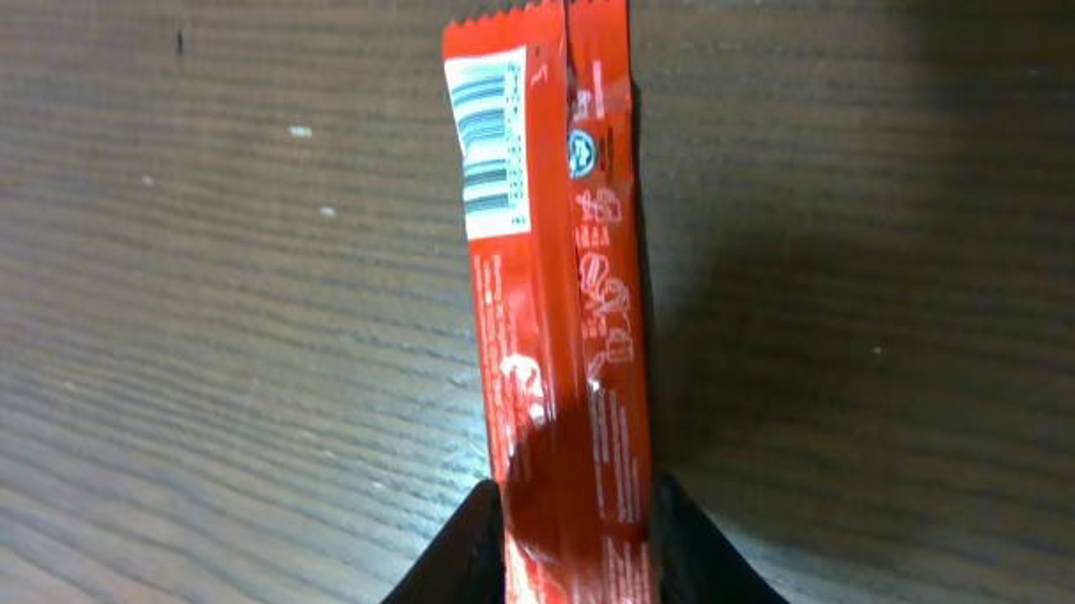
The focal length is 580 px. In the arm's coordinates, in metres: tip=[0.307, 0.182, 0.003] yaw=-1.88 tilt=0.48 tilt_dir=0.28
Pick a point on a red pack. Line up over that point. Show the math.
Red pack: pixel (537, 59)
Going straight down, the gripper lands at: (562, 524)
Offset right in the image ≈ -0.006 m
Offset up in the image ≈ 0.078 m
Image right, in the arm's axes = (cos(yaw), sin(yaw)) = (cos(-1.88), sin(-1.88)) = (-0.304, -0.953)
Image up, in the arm's axes = (-sin(yaw), cos(yaw)) = (0.953, -0.304)
Move = offset right × image right + offset up × image up = -0.006 × (-0.304, -0.953) + 0.078 × (0.953, -0.304) = (0.076, -0.018) m
Goal = tip + move = (0.307, 0.182) + (0.076, -0.018) = (0.383, 0.164) m
Length of the move = √(0.076² + (-0.018)²) = 0.078 m
Lined up already (within 0.02 m)? 0.078 ≥ 0.02, so no
